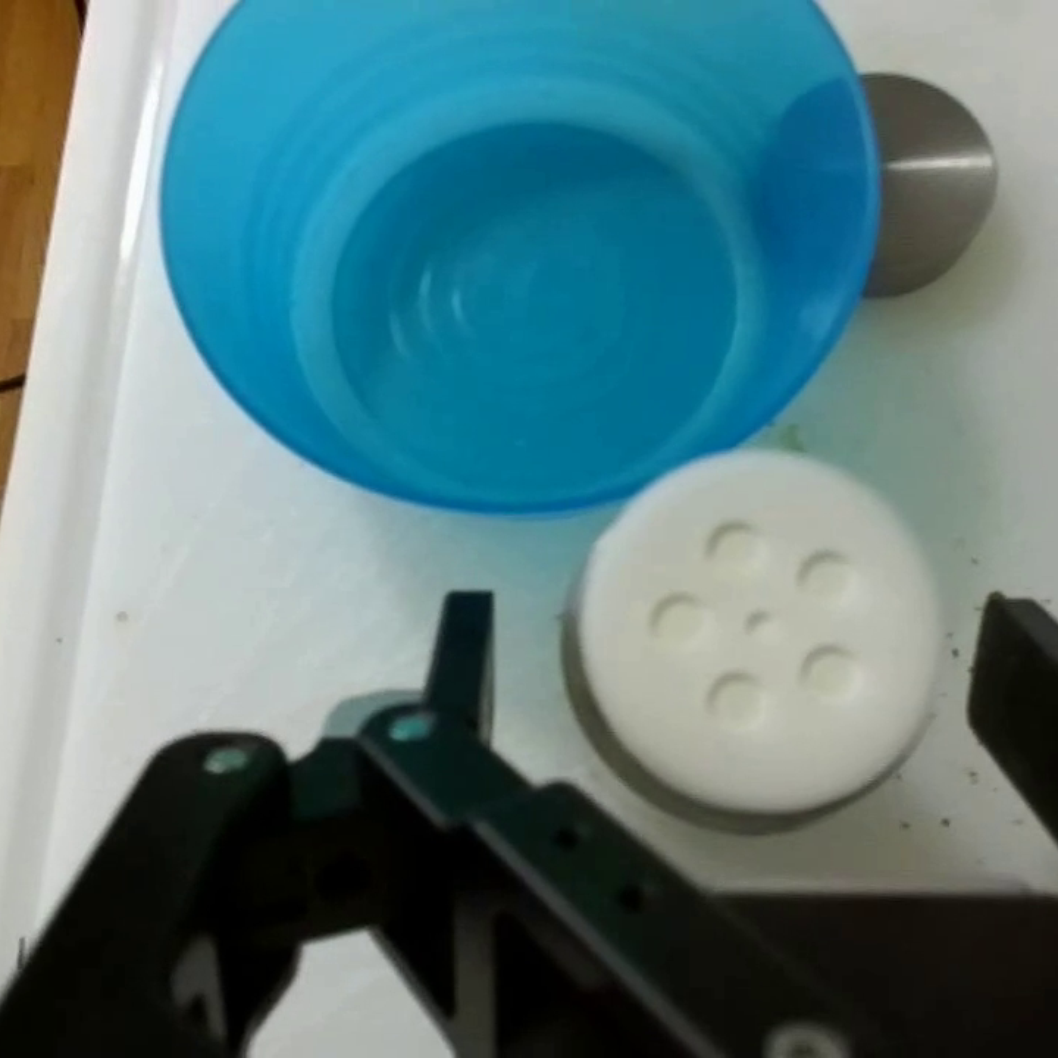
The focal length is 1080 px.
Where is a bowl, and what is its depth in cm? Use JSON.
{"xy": [247, 281], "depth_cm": 19.9}
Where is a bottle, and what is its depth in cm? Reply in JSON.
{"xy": [760, 632], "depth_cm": 11.4}
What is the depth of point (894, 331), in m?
0.217
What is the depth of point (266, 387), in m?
0.186
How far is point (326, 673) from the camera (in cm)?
20.6
